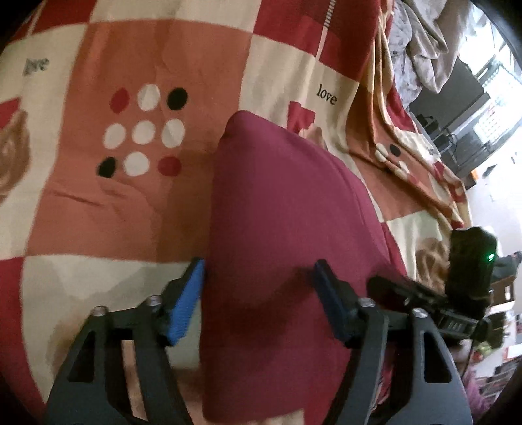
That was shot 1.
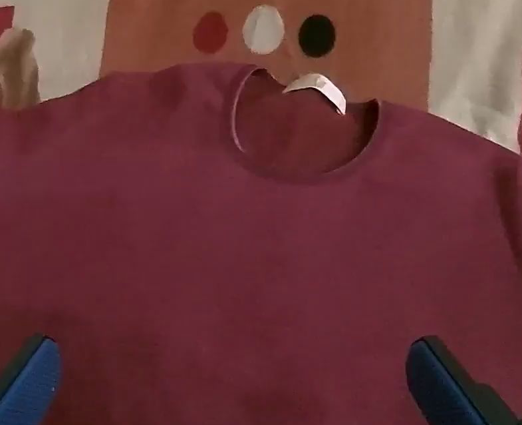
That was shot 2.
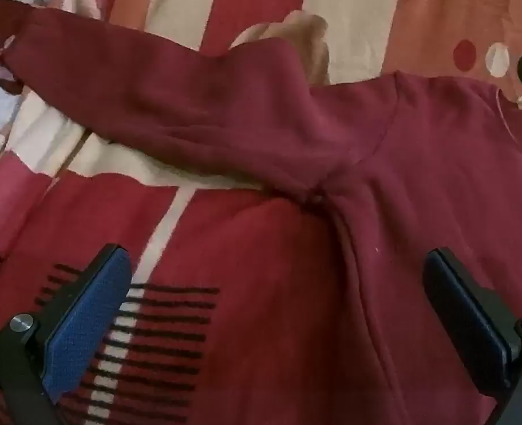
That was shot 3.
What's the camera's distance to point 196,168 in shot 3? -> About 24.4 cm.
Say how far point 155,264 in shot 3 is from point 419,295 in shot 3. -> Approximately 15.0 cm.
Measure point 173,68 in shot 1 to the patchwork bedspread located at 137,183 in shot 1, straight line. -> 16.1 cm
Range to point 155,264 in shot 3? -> Estimated at 20.2 cm.
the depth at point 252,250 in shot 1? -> Roughly 12.4 cm.
